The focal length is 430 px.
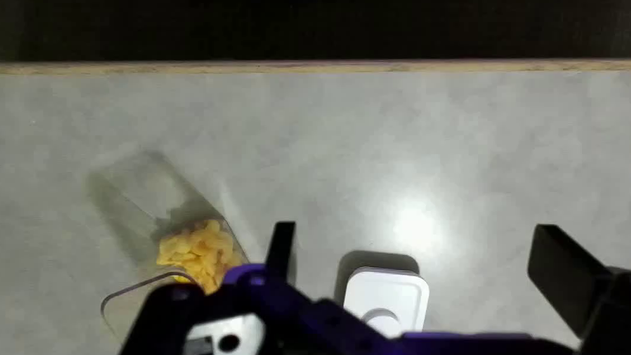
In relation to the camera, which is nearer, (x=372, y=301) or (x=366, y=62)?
(x=366, y=62)

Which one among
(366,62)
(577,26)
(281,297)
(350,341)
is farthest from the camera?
(577,26)

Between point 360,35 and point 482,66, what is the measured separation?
32.37 inches

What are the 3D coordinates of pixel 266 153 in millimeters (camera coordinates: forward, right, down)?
(523, -59, -29)

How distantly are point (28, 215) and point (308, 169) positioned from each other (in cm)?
35.2

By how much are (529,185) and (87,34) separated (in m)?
1.253

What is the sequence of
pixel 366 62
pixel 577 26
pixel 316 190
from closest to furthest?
pixel 366 62, pixel 316 190, pixel 577 26

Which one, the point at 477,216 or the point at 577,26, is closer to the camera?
the point at 477,216

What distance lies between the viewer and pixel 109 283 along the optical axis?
1.919 ft

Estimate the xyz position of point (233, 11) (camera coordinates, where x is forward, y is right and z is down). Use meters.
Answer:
(1.246, -0.228, -0.466)

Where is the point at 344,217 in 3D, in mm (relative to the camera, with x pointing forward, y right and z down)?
(547, 37, 50)

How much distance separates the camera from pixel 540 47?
1.248m

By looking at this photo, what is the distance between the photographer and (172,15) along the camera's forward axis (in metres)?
1.255

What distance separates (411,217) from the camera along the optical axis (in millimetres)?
546

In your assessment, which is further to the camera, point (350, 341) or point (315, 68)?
point (315, 68)

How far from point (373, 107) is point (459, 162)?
12.9 centimetres

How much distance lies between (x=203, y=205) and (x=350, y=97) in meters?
0.224

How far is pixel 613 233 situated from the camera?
1.797 ft

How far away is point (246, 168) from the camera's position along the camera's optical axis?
20.84 inches

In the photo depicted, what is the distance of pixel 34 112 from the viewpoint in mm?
515

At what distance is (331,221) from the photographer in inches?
21.63

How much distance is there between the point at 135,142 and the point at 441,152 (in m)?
0.365

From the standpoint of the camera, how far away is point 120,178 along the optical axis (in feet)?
1.764
